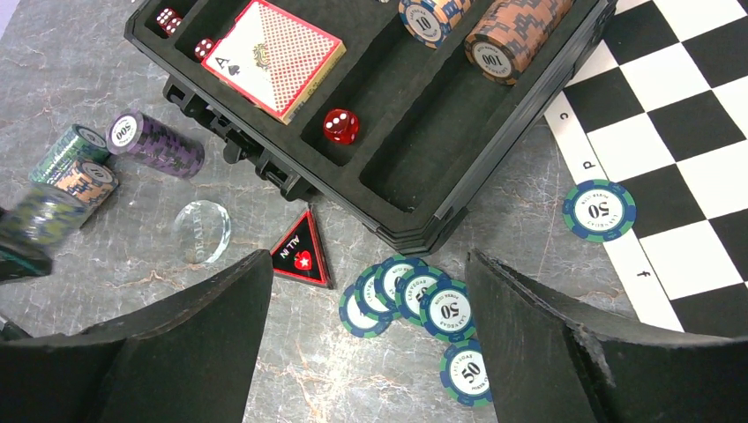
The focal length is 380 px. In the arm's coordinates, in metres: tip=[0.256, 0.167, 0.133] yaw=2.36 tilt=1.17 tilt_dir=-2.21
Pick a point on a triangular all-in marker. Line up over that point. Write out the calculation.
Triangular all-in marker: at (297, 253)
Where the gripper would land: (425, 280)
Gap right in the image ≈ -0.099 m
Gap up in the image ≈ 0.023 m
Image right, in the arm's axes = (cos(yaw), sin(yaw)) = (cos(2.36), sin(2.36)) = (-0.710, 0.704)
Image up, in the arm's axes = (-sin(yaw), cos(yaw)) = (-0.704, -0.710)
Move = gap right × image right + gap up × image up = -0.099 × (-0.710, 0.704) + 0.023 × (-0.704, -0.710) = (0.054, -0.086) m
New position = tip + move = (0.256, 0.167) + (0.054, -0.086) = (0.310, 0.081) m
Length of the move = √(0.054² + (-0.086)²) = 0.102 m
Lined up to begin with (within 0.02 m)? 0.102 ≥ 0.02, so no
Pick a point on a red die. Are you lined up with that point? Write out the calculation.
Red die: at (341, 127)
Where the gripper would land: (425, 280)
Gap right in the image ≈ -0.040 m
Gap up in the image ≈ 0.093 m
Image right, in the arm's axes = (cos(yaw), sin(yaw)) = (cos(2.36), sin(2.36)) = (-0.710, 0.704)
Image up, in the arm's axes = (-sin(yaw), cos(yaw)) = (-0.704, -0.710)
Move = gap right × image right + gap up × image up = -0.040 × (-0.710, 0.704) + 0.093 × (-0.704, -0.710) = (-0.037, -0.094) m
New position = tip + move = (0.256, 0.167) + (-0.037, -0.094) = (0.219, 0.073) m
Length of the move = √((-0.037)² + (-0.094)²) = 0.101 m
Lined up (within 0.02 m)? 0.101 ≥ 0.02, so no
